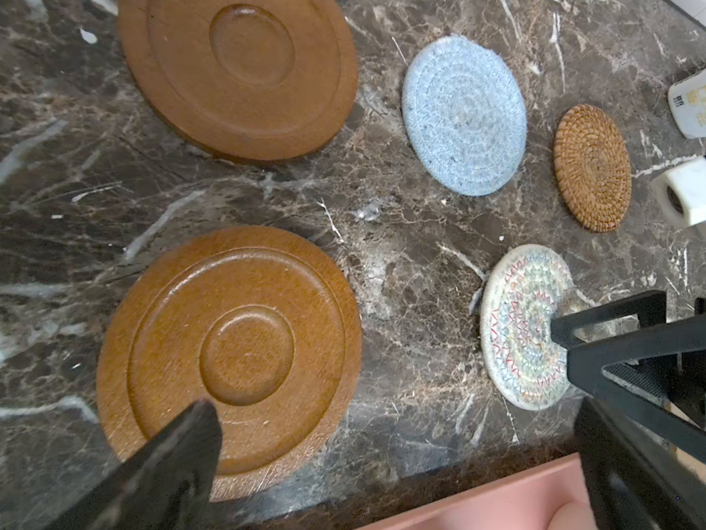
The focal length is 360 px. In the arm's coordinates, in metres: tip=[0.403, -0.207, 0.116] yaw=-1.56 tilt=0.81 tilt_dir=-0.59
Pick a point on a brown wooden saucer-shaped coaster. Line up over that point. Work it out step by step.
Brown wooden saucer-shaped coaster: pixel (235, 327)
Going straight down, the gripper lands at: (298, 358)
Gap right in the picture ≈ -0.028 m
Gap up in the picture ≈ 0.015 m
Picture right, in the arm's axes = (cos(yaw), sin(yaw)) = (cos(-1.56), sin(-1.56)) = (0.011, -1.000)
Picture up, in the arm's axes = (-sin(yaw), cos(yaw)) = (1.000, 0.011)
Move = gap right * picture right + gap up * picture up = -0.028 * (0.011, -1.000) + 0.015 * (1.000, 0.011) = (0.015, 0.028) m
Target = tip + move = (0.403, -0.207) + (0.015, 0.028) = (0.418, -0.179) m
Length of the move = sqrt(0.015^2 + 0.028^2) = 0.032 m
Lined up to begin with (within 0.02 m)? 0.032 >= 0.02, so no
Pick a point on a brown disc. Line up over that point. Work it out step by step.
Brown disc: pixel (235, 35)
Going straight down, the gripper lands at: (298, 358)
Gap right in the picture ≈ -0.037 m
Gap up in the picture ≈ 0.146 m
Picture right, in the arm's axes = (cos(yaw), sin(yaw)) = (cos(-1.56), sin(-1.56)) = (0.011, -1.000)
Picture up, in the arm's axes = (-sin(yaw), cos(yaw)) = (1.000, 0.011)
Move = gap right * picture right + gap up * picture up = -0.037 * (0.011, -1.000) + 0.146 * (1.000, 0.011) = (0.146, 0.039) m
Target = tip + move = (0.403, -0.207) + (0.146, 0.039) = (0.549, -0.168) m
Length of the move = sqrt(0.146^2 + 0.039^2) = 0.151 m
Lined up to begin with (within 0.02 m)? 0.151 >= 0.02, so no
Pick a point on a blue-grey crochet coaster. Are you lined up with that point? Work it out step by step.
Blue-grey crochet coaster: pixel (465, 118)
Going straight down, the gripper lands at: (298, 358)
Gap right in the picture ≈ 0.106 m
Gap up in the picture ≈ 0.136 m
Picture right, in the arm's axes = (cos(yaw), sin(yaw)) = (cos(-1.56), sin(-1.56)) = (0.011, -1.000)
Picture up, in the arm's axes = (-sin(yaw), cos(yaw)) = (1.000, 0.011)
Move = gap right * picture right + gap up * picture up = 0.106 * (0.011, -1.000) + 0.136 * (1.000, 0.011) = (0.137, -0.105) m
Target = tip + move = (0.403, -0.207) + (0.137, -0.105) = (0.540, -0.312) m
Length of the move = sqrt(0.137^2 + (-0.105)^2) = 0.173 m
Lined up (within 0.02 m)? 0.173 >= 0.02, so no
